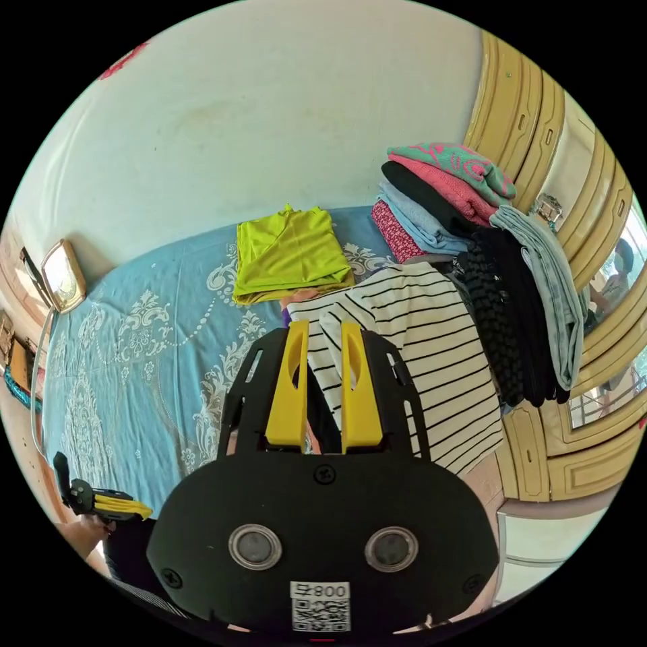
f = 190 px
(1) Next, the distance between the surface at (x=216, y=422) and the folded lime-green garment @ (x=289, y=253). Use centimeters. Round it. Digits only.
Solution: 62
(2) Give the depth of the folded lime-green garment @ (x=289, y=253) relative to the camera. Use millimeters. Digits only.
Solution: 670
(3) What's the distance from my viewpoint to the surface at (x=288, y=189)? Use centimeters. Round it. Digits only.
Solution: 83
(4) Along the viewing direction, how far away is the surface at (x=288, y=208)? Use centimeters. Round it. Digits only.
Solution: 79
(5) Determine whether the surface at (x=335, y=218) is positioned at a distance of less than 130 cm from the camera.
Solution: yes
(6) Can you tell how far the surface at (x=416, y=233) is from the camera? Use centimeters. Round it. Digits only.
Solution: 66
